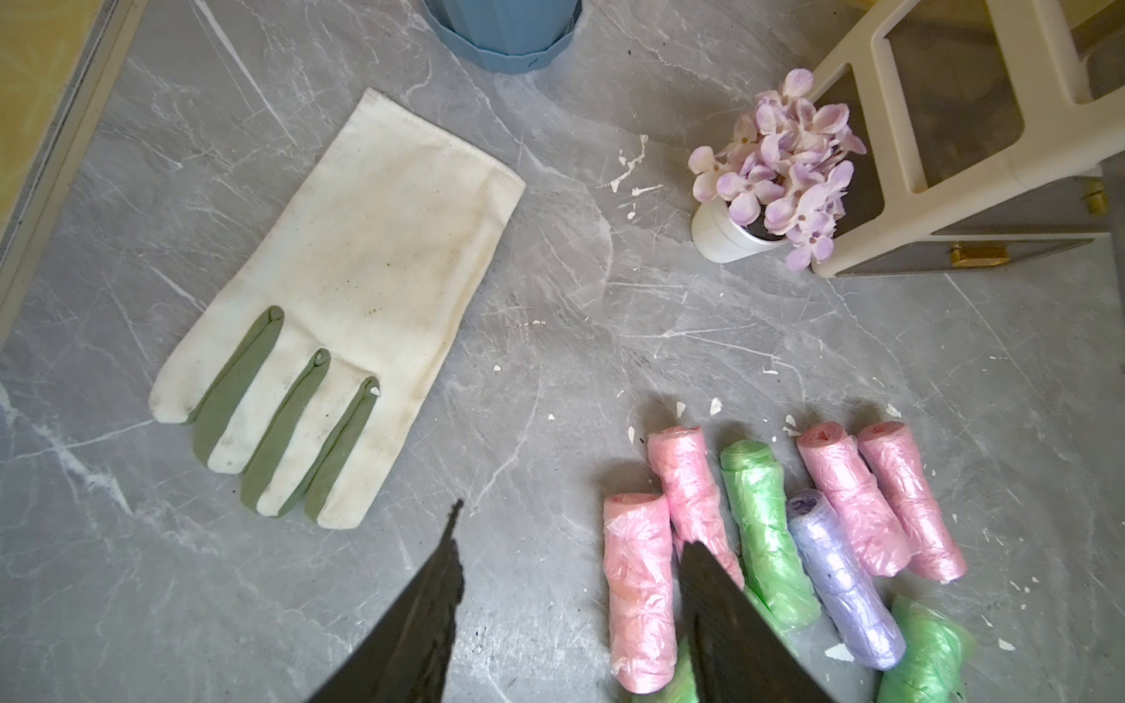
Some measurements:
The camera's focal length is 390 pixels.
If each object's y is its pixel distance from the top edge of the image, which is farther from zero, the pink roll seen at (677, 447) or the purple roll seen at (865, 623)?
the purple roll
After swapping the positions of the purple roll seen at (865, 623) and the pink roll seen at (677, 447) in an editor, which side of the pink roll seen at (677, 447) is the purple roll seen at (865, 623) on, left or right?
left
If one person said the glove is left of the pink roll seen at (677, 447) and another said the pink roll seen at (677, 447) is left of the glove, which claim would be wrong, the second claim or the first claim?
the second claim
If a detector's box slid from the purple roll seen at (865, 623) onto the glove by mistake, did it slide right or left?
left
